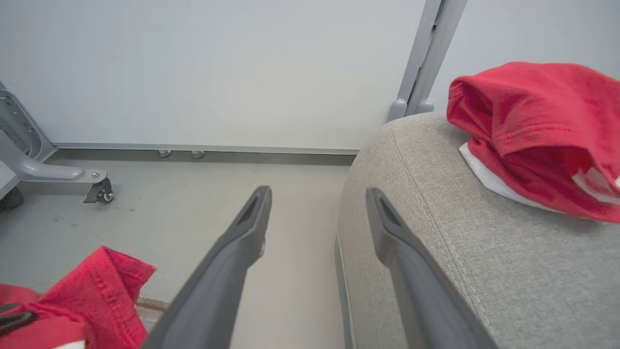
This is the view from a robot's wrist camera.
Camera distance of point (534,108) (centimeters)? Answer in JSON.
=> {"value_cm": 16}
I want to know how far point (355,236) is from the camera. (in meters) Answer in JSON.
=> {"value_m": 0.31}
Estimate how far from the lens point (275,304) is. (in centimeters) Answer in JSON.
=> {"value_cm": 44}
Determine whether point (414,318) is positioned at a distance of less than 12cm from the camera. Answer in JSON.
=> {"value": true}
